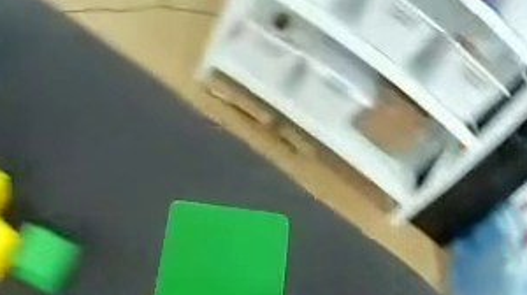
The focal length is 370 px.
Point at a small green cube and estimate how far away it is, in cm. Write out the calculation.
Pixel: (223, 269)
Opposite edges: (160, 260), (285, 276)
Size in pixels = sqrt((285 - 160)^2 + (276 - 260)^2) = 126 px
Physical size ≈ 3.0 cm
Distance from the camera = focal length * physical size / size in pixels = 370 * 3.0 / 126 = 8.8 cm
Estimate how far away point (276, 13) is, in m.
1.314
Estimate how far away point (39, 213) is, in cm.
25.0
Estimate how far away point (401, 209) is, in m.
1.480
